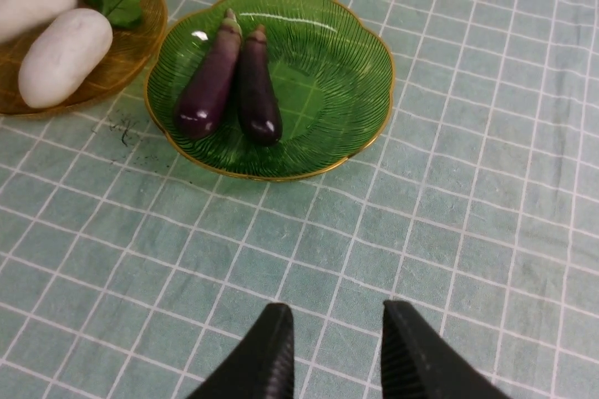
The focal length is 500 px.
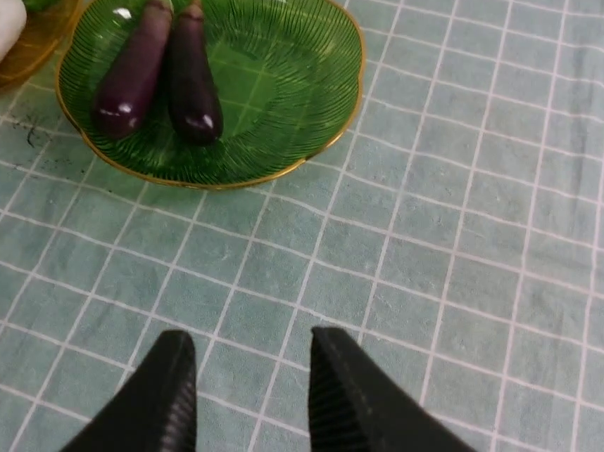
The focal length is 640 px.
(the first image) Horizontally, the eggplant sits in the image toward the left.
